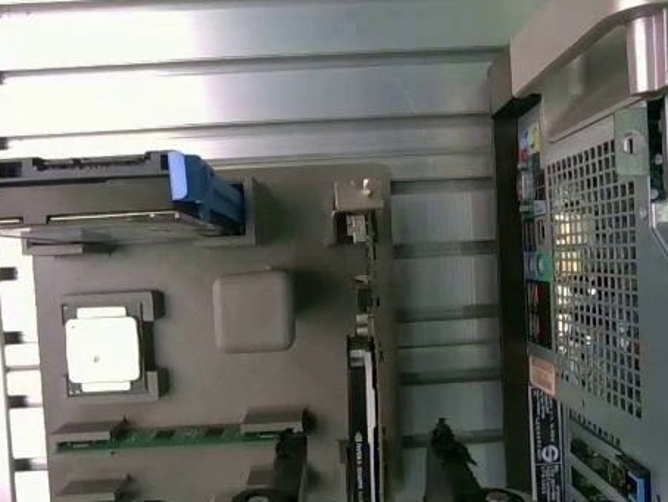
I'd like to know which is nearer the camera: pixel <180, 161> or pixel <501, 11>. Pixel <180, 161> is closer.
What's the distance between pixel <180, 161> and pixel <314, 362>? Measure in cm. I'd say 19.2cm.
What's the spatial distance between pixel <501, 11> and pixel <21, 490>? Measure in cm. Close to 42.3cm.
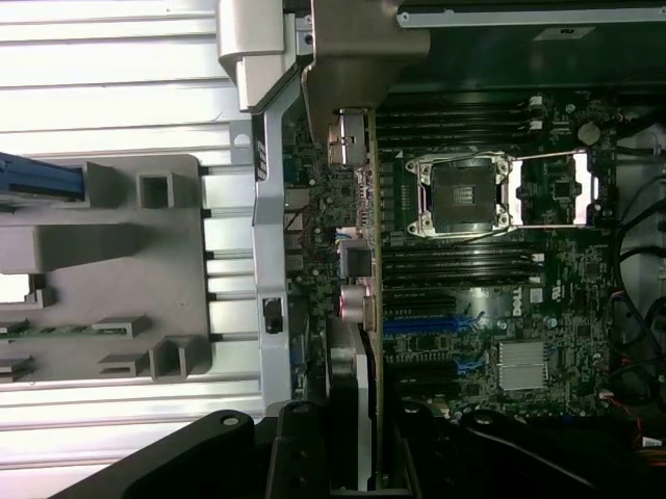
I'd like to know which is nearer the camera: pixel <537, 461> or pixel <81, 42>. Pixel <537, 461> is closer.
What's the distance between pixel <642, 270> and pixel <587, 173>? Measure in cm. I'd say 14.5cm.
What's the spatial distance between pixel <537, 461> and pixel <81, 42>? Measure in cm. Close to 46.0cm.
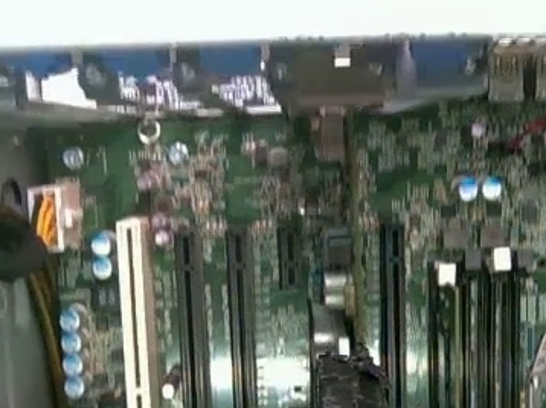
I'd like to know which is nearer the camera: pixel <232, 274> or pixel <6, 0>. Pixel <6, 0> is closer.
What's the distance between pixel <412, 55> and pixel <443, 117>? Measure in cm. I'd say 11.9cm.
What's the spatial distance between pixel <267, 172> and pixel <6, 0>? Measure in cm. Close to 15.7cm.
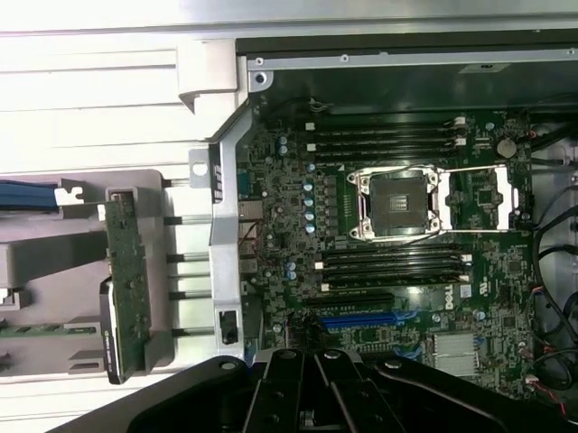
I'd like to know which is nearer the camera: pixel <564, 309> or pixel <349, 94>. Pixel <349, 94> is closer.
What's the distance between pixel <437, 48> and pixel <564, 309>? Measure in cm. I'd say 31.2cm.
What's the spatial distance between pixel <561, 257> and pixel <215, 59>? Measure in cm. Close to 40.5cm.
